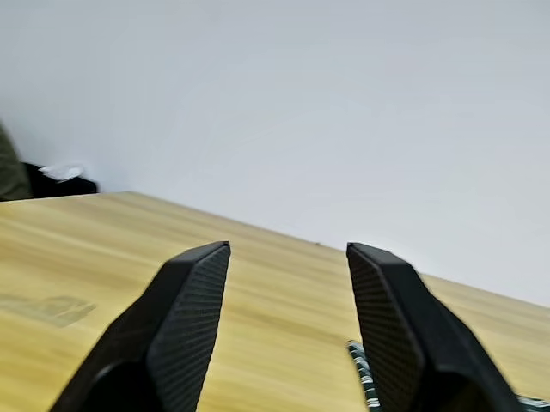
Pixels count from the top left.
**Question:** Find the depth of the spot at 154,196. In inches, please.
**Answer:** The z-distance from the camera to the spot at 154,196 is 34.8 in.

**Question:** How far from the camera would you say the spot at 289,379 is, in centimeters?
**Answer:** Relative to the camera, the spot at 289,379 sits at a depth of 30.6 cm.

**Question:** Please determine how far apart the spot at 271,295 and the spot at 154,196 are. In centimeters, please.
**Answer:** Between the spot at 271,295 and the spot at 154,196, the distance is 61.8 cm.

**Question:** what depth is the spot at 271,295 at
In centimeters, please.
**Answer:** Relative to the camera, the spot at 271,295 sits at a depth of 48.1 cm.

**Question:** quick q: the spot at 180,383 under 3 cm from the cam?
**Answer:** no

